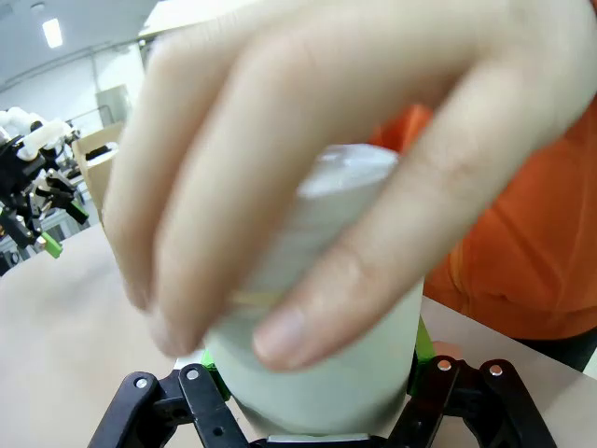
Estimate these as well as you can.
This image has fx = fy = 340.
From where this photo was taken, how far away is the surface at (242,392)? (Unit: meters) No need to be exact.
Around 0.10 meters.
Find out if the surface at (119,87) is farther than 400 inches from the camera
no
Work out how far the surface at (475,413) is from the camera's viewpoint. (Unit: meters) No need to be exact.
0.09 meters.
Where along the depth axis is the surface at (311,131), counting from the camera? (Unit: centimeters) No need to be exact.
Around 6 centimeters.
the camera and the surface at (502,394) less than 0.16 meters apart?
yes
